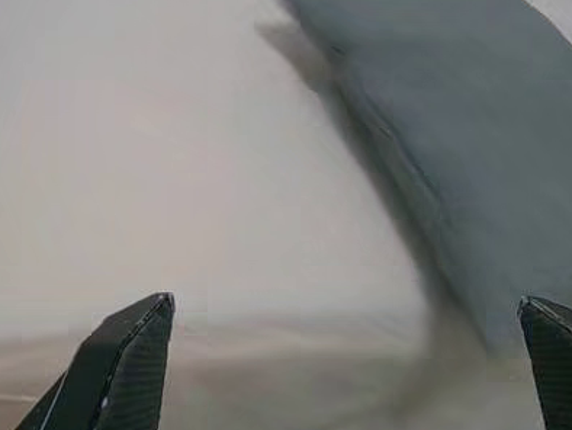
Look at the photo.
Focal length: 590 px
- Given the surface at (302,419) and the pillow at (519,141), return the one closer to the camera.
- The closer one is the pillow at (519,141).
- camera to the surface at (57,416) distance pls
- Depth: 7.5 centimeters.
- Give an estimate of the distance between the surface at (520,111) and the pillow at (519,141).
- That's roughly 3.4 centimeters.
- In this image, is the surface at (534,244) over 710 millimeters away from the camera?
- no
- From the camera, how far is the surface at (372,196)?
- 49.4 centimeters.
